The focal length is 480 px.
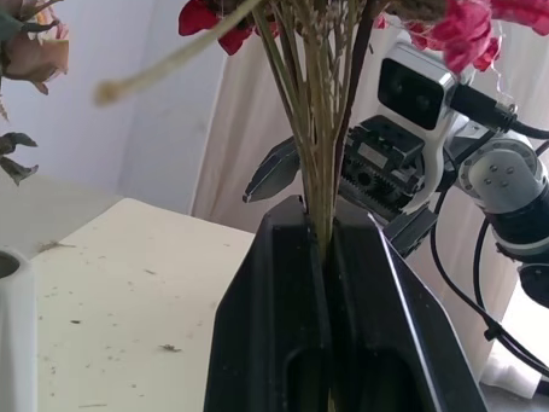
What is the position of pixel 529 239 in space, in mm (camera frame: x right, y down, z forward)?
(196, 26, 370)

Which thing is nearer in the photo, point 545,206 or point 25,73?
point 25,73

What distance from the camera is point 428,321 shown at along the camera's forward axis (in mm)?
65

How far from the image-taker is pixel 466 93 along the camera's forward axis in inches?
10.79

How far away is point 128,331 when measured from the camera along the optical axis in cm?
43.0

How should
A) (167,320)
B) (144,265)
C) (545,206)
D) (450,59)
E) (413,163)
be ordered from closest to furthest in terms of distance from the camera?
(450,59)
(413,163)
(545,206)
(167,320)
(144,265)

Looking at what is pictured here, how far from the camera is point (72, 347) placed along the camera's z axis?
0.389 m

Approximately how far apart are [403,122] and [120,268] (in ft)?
1.228

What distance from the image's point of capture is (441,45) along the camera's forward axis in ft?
0.311

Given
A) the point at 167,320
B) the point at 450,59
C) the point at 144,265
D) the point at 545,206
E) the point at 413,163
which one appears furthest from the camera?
the point at 144,265

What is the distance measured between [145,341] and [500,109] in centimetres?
33.7

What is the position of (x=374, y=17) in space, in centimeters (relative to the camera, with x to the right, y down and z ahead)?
(1.9, -3.5, 8.7)

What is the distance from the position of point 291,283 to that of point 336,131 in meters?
0.029

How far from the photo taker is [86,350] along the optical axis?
389mm

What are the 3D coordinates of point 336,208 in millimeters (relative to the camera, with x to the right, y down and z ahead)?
(10, 0, 79)

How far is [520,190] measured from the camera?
0.343 metres

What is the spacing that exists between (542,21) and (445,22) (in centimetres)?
2.6

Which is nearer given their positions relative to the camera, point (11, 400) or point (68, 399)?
point (11, 400)

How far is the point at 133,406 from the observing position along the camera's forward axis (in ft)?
1.137

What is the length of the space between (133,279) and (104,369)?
0.155m

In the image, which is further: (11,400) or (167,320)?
(167,320)

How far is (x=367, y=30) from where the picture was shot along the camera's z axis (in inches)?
3.39

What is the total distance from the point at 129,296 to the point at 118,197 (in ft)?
0.986
